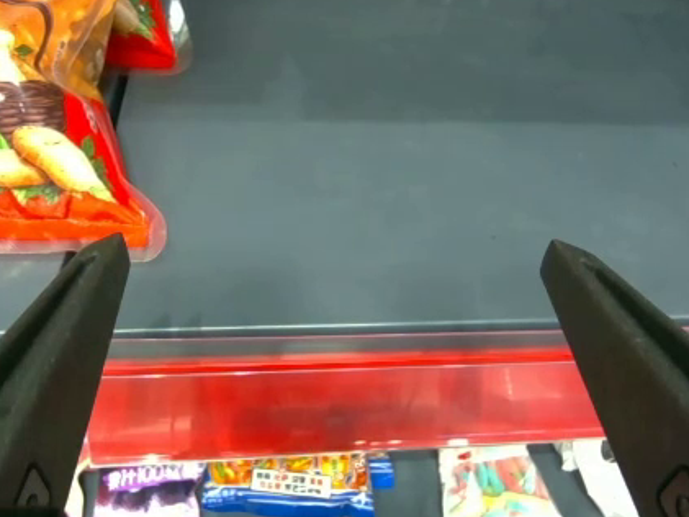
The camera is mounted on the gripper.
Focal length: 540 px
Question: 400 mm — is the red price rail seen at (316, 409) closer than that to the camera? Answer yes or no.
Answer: Yes.

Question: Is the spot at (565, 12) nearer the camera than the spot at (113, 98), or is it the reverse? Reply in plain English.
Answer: Comparing the spot at (565, 12) and the spot at (113, 98), the smaller distance from the camera belongs to the spot at (113, 98).

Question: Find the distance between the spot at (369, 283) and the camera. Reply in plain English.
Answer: The camera is separated from the spot at (369, 283) by 203 mm.

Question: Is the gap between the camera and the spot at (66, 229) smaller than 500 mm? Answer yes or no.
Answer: Yes.

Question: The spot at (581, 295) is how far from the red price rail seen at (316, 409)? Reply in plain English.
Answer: The red price rail seen at (316, 409) and the spot at (581, 295) are 101 mm apart.

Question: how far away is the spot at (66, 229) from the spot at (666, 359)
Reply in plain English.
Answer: The vector from the spot at (666, 359) to the spot at (66, 229) has a length of 184 mm.

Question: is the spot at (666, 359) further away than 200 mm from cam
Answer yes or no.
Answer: No.

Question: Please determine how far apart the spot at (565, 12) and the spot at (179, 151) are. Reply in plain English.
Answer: The distance from the spot at (565, 12) to the spot at (179, 151) is 287 mm.

